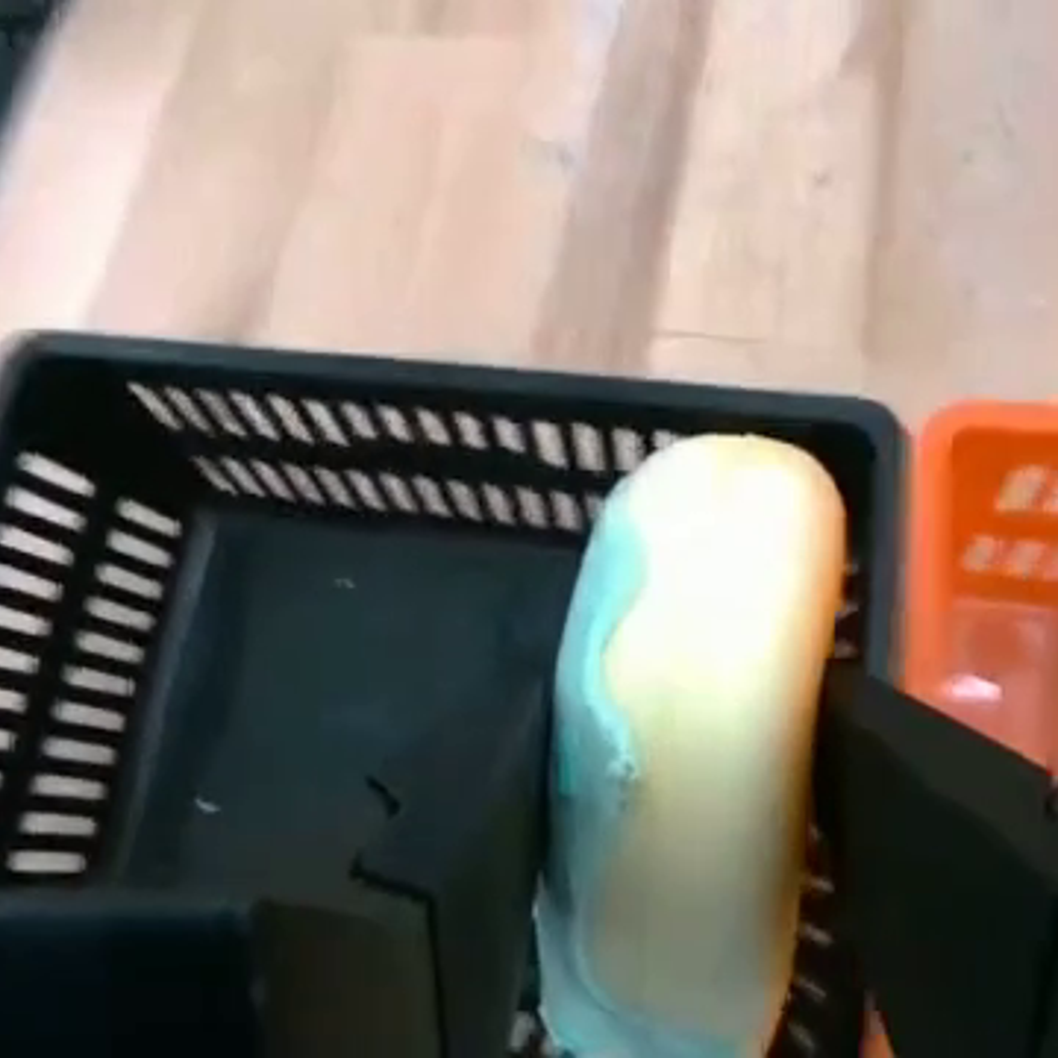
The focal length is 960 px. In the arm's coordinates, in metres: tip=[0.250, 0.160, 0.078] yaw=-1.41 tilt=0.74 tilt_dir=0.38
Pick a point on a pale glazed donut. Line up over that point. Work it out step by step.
Pale glazed donut: at (700, 706)
Spot straight below the gripper: (675, 701)
Error right in the image ≈ 0.004 m
Error up in the image ≈ -0.005 m
Image right, in the arm's axes = (cos(yaw), sin(yaw)) = (cos(-1.41), sin(-1.41)) = (0.160, -0.987)
Image up, in the arm's axes = (-sin(yaw), cos(yaw)) = (0.987, 0.160)
Move = error right · image right + error up · image up = 0.004 · (0.160, -0.987) + (-0.005) · (0.987, 0.160) = (-0.004, -0.005) m
Goal = tip + move = (0.250, 0.160) + (-0.004, -0.005) = (0.246, 0.155) m
Distance to move = √((-0.004)² + (-0.005)²) = 0.006 m
Lined up before moving (within 0.02 m)? 0.006 < 0.02, so yes
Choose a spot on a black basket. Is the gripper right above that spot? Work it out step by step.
Black basket: at (268, 662)
Spot straight below the gripper: (675, 701)
Error right in the image ≈ -0.091 m
Error up in the image ≈ 0.024 m
Image right, in the arm's axes = (cos(yaw), sin(yaw)) = (cos(-1.41), sin(-1.41)) = (0.160, -0.987)
Image up, in the arm's axes = (-sin(yaw), cos(yaw)) = (0.987, 0.160)
Move = error right · image right + error up · image up = -0.091 · (0.160, -0.987) + 0.024 · (0.987, 0.160) = (0.009, 0.094) m
Goal = tip + move = (0.250, 0.160) + (0.009, 0.094) = (0.259, 0.254) m
Distance to move = √(0.009² + 0.094²) = 0.094 m
Lined up (within 0.02 m)? 0.094 ≥ 0.02, so no
